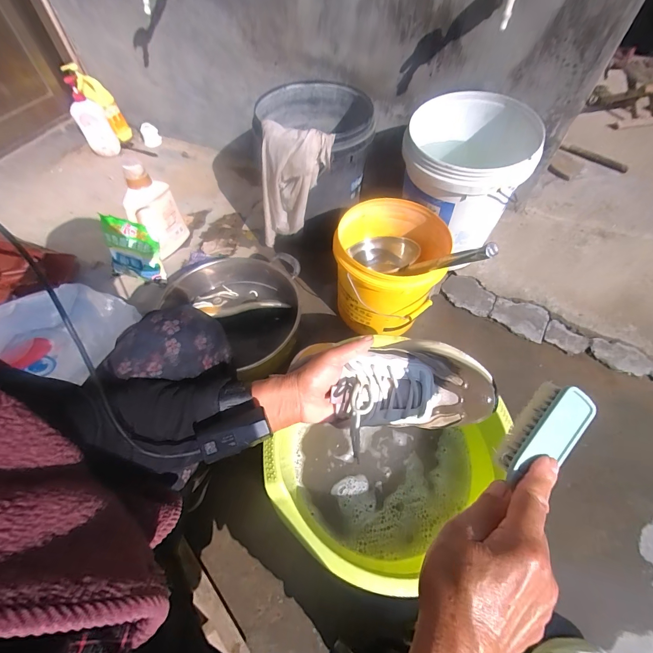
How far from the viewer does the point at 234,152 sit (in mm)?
1335

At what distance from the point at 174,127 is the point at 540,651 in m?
1.881

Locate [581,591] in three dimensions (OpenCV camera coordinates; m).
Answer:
(0.474, 0.490, 0.606)

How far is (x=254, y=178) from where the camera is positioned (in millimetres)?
1243

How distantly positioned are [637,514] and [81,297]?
4.661 ft

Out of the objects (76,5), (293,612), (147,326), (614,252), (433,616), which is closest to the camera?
(433,616)

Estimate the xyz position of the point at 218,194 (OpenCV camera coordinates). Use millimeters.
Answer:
(-412, -505, 1238)

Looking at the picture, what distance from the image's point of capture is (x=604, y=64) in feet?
2.442

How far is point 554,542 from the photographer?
660 mm

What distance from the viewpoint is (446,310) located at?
960mm

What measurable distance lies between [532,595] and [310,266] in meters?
0.971

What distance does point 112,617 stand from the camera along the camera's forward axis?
0.191 metres

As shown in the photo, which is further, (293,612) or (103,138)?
(103,138)

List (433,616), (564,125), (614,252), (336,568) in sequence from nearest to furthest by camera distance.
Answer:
1. (433,616)
2. (336,568)
3. (564,125)
4. (614,252)

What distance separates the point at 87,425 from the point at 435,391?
360mm

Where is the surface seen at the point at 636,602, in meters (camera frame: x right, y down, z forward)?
(0.565, 0.500, 0.593)

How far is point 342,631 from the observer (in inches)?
21.44

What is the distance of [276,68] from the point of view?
103.1 cm

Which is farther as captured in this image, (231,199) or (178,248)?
(231,199)

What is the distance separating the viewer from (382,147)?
1.096m

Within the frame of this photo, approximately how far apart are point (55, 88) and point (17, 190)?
1.442ft

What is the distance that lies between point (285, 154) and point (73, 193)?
934 millimetres

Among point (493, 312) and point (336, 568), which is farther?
point (493, 312)
